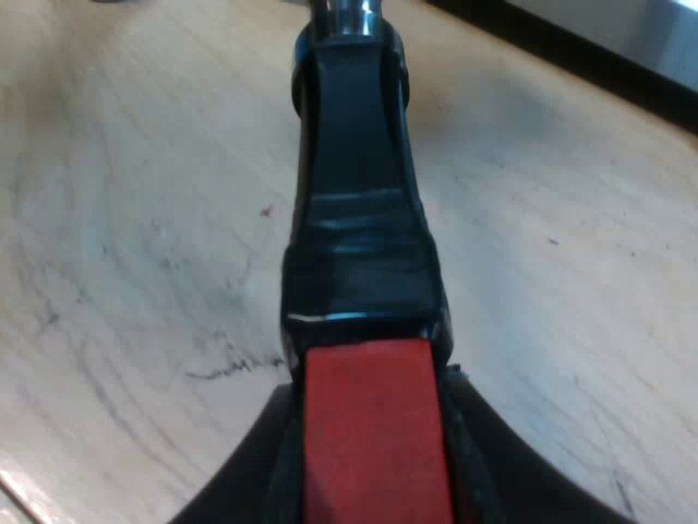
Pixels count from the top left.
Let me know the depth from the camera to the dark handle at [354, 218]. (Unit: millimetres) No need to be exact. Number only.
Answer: 108
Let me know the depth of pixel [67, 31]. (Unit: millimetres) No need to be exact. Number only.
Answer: 296
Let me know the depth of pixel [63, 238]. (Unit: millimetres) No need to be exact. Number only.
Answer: 245
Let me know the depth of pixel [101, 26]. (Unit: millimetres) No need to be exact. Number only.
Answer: 297
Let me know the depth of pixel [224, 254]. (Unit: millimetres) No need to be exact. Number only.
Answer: 240
